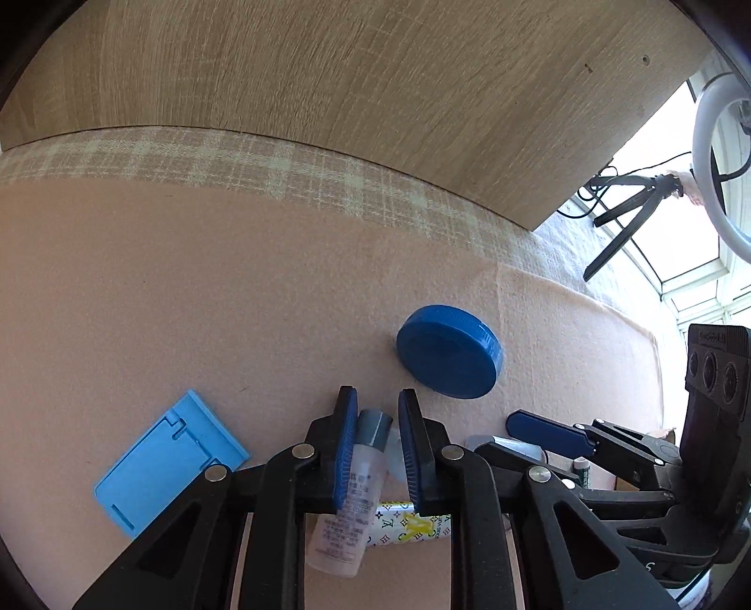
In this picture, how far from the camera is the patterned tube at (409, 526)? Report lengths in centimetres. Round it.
roughly 11 cm

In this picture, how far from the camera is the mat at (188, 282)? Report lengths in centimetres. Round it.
roughly 11 cm

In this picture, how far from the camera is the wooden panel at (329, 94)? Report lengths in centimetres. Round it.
roughly 13 cm

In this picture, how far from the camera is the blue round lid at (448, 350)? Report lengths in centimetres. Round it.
roughly 12 cm

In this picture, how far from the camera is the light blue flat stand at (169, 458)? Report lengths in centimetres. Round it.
roughly 8 cm

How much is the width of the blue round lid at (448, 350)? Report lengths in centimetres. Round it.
roughly 5 cm

